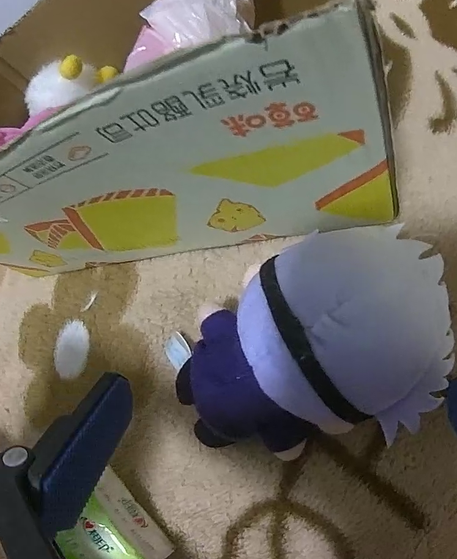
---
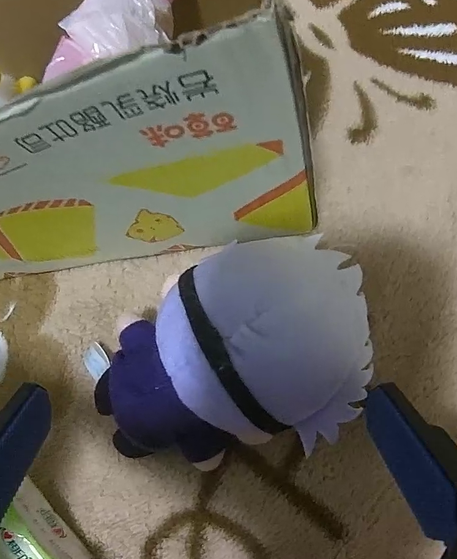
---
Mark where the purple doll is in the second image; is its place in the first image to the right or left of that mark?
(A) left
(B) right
B
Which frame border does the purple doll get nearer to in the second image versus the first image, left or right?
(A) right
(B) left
B
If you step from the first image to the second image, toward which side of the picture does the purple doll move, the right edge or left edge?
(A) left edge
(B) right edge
A
